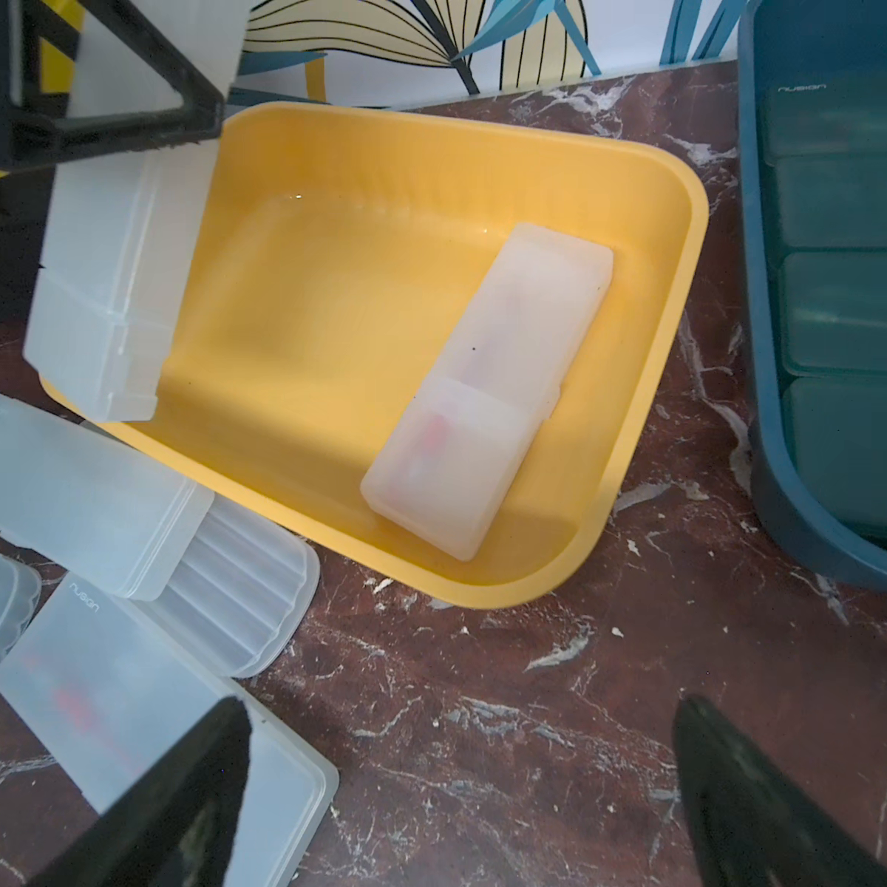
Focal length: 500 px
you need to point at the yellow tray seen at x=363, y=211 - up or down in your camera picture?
Up, toward the yellow tray seen at x=363, y=211.

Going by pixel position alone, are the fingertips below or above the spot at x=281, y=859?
The fingertips appear above the spot at x=281, y=859 in the image.

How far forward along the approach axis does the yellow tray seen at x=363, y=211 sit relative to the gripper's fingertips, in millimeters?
Something like 362 mm.

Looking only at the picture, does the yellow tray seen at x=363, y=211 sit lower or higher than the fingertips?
The yellow tray seen at x=363, y=211 is higher in the picture.

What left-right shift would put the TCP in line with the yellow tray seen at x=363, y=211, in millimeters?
For the yellow tray seen at x=363, y=211: 77 mm to the left.

